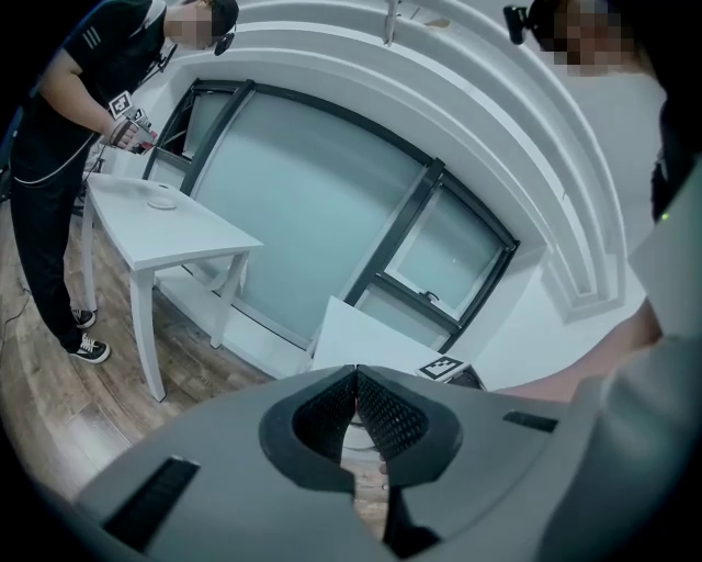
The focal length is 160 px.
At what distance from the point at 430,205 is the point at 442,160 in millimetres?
309

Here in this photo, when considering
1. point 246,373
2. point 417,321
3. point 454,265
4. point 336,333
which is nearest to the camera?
point 336,333

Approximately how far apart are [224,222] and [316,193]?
0.59 m

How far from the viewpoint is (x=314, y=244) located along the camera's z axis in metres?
1.07

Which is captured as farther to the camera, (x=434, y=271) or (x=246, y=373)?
(x=434, y=271)

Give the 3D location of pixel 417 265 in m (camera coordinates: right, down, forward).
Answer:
(0.447, -0.115, 1.104)

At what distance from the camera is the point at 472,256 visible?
1.07m

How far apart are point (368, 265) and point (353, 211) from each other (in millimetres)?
364

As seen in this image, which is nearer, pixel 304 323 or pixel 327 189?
pixel 327 189

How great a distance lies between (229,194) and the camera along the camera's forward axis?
99.2 centimetres

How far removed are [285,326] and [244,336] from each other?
1.066 ft

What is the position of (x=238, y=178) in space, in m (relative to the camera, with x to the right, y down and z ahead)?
(-0.846, -0.765, 0.964)

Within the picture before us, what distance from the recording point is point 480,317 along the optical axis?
103.4 cm

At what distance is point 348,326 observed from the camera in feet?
1.83

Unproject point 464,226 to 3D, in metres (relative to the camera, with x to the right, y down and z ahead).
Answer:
(0.798, -0.394, 1.024)

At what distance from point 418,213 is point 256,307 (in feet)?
4.51

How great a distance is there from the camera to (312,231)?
1056 mm

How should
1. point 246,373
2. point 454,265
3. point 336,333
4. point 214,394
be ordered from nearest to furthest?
point 336,333
point 214,394
point 246,373
point 454,265

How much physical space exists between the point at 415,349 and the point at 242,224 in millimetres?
1354

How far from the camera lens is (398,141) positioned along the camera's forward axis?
2.886ft

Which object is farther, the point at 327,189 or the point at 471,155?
the point at 327,189

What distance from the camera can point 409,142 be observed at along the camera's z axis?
34.02 inches

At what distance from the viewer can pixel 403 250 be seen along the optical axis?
1.08 m
